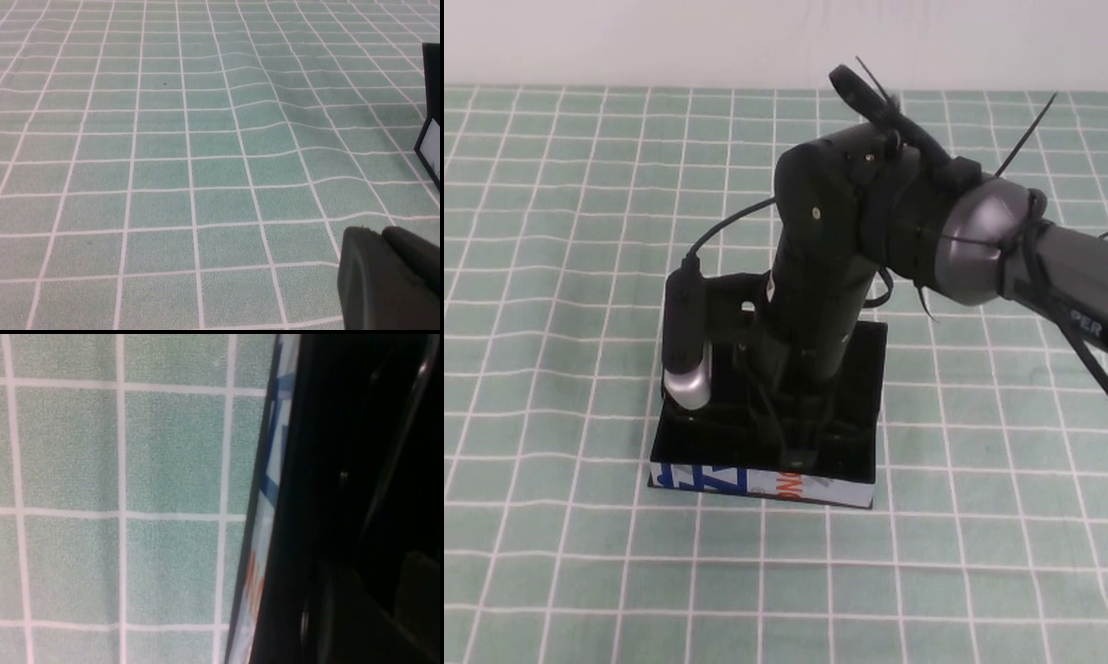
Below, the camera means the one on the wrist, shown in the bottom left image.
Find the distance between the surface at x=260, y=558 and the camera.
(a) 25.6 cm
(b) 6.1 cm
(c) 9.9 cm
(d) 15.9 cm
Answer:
(d)
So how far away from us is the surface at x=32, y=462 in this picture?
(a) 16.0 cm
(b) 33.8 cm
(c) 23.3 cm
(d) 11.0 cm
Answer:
(a)
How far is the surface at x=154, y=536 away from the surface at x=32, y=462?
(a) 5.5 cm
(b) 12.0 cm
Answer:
(a)
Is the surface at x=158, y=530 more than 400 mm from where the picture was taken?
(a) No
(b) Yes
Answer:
(a)
